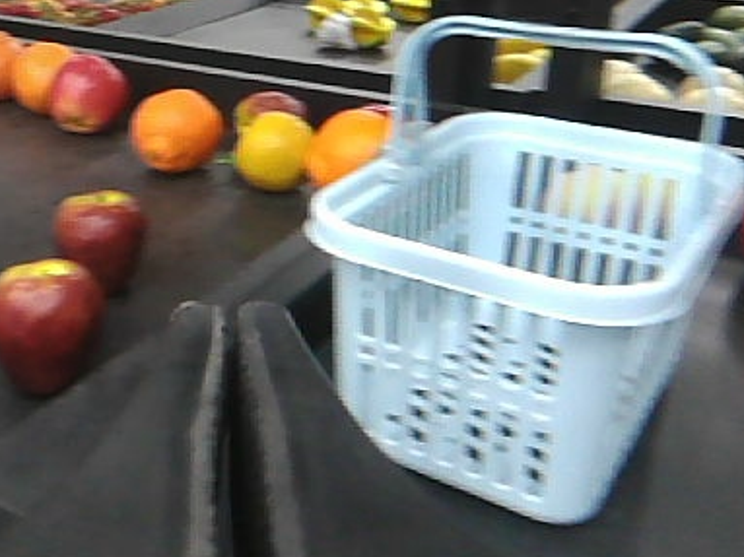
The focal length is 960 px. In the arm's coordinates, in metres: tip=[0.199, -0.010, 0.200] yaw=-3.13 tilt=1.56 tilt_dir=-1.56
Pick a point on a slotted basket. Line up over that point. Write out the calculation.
Slotted basket: at (529, 284)
Spot straight below the gripper: below the image
Offset right in the image ≈ 0.145 m
Offset up in the image ≈ 0.287 m
Image right, in the arm's axes = (cos(yaw), sin(yaw)) = (cos(-3.13), sin(-3.13)) = (-1.000, -0.012)
Image up, in the arm's axes = (-sin(yaw), cos(yaw)) = (0.012, -1.000)
Move = offset right · image right + offset up · image up = 0.145 · (-1.000, -0.012) + 0.287 · (0.012, -1.000) = (-0.142, -0.289) m
Goal = tip + move = (0.199, -0.010) + (-0.142, -0.289) = (0.057, -0.299) m
Distance to move = √((-0.142)² + (-0.289)²) = 0.322 m
Lined up to begin with (within 0.02 m)? 0.322 ≥ 0.02, so no
